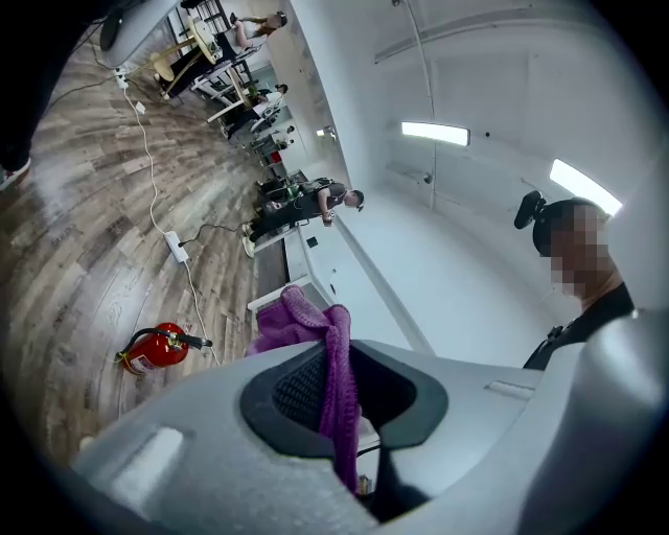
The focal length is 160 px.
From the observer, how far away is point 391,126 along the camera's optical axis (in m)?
2.660

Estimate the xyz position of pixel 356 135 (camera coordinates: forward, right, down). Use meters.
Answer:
(2.853, 0.438, -2.788)

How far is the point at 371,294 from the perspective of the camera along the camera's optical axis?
212.9cm

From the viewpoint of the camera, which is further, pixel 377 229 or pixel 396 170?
pixel 396 170

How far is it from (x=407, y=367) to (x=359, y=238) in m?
2.751

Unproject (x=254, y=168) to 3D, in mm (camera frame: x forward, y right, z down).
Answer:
(3881, -2376, -2767)

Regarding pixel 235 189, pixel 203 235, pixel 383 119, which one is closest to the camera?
pixel 203 235

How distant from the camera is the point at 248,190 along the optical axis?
2.736 metres

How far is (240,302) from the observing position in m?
1.309

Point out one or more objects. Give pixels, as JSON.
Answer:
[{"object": "cloth", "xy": [332, 387]}]

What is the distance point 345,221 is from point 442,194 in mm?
1912

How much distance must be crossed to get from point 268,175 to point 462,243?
19.202ft

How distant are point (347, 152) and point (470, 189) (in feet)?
8.390

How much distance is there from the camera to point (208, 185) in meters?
1.434

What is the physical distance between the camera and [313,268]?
1.404 meters

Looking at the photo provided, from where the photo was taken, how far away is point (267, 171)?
15.732 feet

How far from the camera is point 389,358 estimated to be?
76 mm

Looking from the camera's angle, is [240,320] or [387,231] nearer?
[240,320]
